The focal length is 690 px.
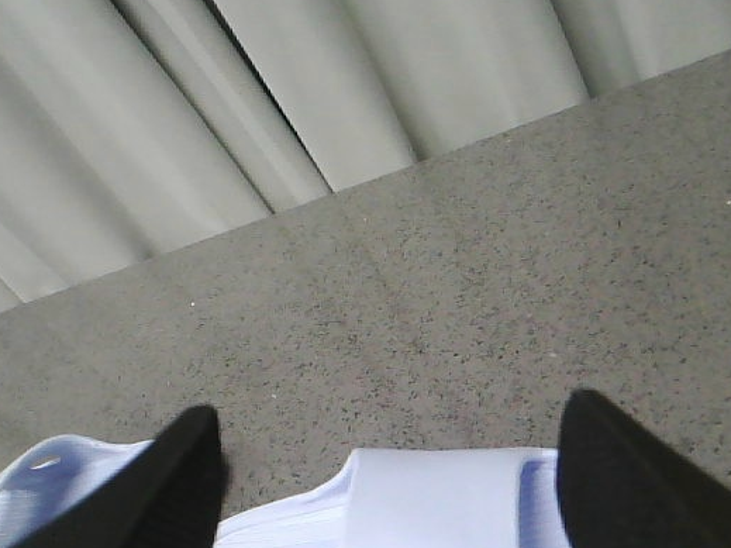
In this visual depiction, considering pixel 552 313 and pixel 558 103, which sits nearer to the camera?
pixel 552 313

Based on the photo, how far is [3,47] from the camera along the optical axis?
699 millimetres

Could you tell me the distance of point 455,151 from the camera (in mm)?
650

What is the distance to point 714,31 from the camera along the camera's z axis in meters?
0.56

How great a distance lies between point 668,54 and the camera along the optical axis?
0.57 metres

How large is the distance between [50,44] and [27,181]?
0.17 m

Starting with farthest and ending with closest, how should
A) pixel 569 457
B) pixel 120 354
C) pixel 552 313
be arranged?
1. pixel 120 354
2. pixel 552 313
3. pixel 569 457

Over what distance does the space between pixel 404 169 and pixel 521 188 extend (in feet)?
0.51

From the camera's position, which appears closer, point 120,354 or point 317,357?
point 317,357

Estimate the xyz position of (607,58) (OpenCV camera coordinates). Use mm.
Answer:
(213, -189, 597)

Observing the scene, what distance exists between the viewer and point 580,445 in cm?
10.2

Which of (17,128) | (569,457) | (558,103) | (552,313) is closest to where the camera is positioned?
(569,457)

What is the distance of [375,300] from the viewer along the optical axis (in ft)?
1.72

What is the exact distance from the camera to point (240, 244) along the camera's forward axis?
2.352 feet

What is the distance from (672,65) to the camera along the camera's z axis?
57.6cm

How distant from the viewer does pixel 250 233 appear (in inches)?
28.62

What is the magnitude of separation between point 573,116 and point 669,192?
16.1 cm

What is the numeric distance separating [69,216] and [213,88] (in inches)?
9.79

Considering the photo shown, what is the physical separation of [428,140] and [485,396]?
345 mm

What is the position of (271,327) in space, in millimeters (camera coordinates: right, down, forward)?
(-77, 44, 568)

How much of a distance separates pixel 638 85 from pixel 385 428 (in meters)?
0.37

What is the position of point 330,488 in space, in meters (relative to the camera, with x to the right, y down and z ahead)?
(-0.018, 0.113, 0.369)

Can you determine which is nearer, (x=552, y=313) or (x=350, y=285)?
(x=552, y=313)
